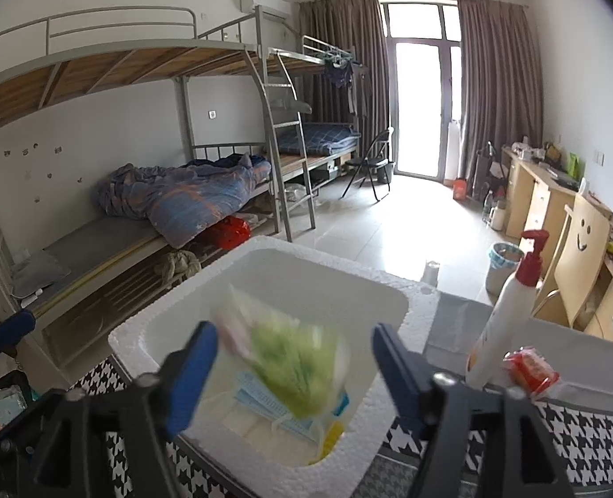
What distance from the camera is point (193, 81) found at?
2.13 m

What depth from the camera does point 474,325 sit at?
34.4cm

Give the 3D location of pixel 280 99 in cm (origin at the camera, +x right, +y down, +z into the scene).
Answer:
(-19.0, -114.6, 184.7)

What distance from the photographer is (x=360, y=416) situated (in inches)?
4.24

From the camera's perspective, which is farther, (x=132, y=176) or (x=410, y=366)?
(x=132, y=176)

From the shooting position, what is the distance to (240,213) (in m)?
2.26

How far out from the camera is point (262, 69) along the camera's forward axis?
5.369ft

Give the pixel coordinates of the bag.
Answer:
(294, 365)

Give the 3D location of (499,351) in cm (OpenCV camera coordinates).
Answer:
(20.6, 10.6, 21.7)

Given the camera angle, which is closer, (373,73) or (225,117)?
(225,117)

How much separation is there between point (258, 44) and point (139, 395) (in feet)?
6.84

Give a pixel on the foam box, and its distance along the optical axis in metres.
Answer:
(387, 294), 0.193 metres

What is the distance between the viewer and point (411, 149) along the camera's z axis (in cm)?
344.1

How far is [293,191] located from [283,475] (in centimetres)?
245.9

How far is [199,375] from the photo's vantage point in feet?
0.27

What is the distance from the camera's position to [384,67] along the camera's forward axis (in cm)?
287.8

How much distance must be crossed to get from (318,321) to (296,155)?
2648mm

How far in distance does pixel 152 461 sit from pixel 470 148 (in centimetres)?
370.8

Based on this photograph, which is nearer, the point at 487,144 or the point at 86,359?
the point at 86,359
